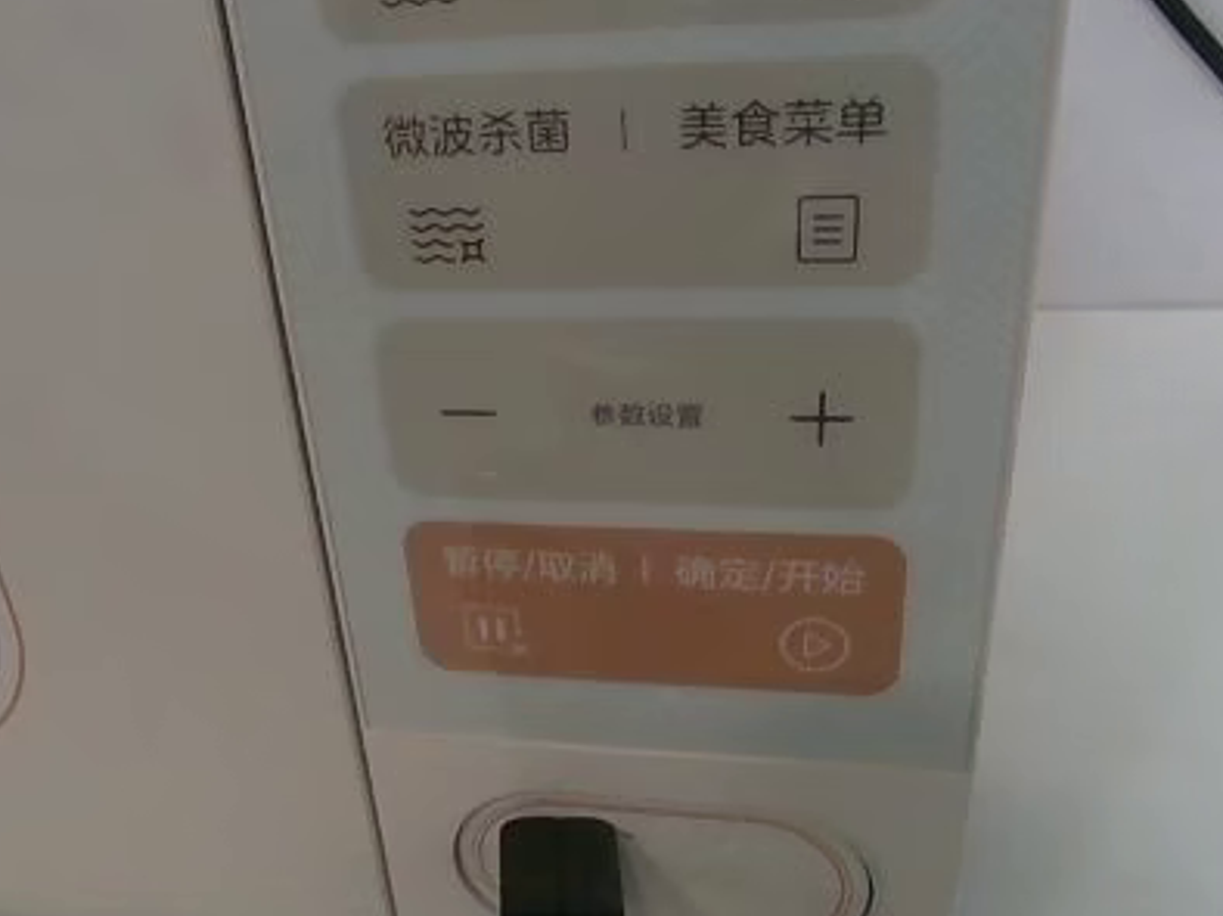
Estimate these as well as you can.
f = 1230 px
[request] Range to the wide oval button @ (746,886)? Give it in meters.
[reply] 0.164
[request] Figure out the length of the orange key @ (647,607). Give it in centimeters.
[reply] 5.8
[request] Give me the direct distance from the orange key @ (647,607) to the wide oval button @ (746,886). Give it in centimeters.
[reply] 4.8
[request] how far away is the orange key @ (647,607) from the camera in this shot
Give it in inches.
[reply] 5.7
